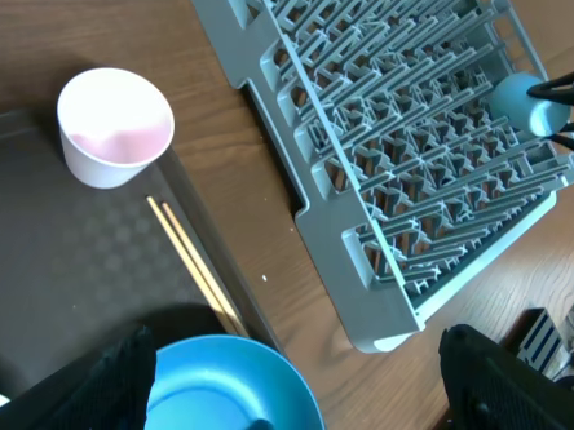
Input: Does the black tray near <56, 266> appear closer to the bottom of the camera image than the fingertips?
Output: No.
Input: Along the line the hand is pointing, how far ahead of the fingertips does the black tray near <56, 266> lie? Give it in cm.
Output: I'd say 19.4 centimetres.
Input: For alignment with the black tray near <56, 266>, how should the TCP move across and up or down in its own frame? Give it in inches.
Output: Move 7.4 inches left and 4.6 inches down.
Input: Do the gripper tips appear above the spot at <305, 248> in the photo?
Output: No.
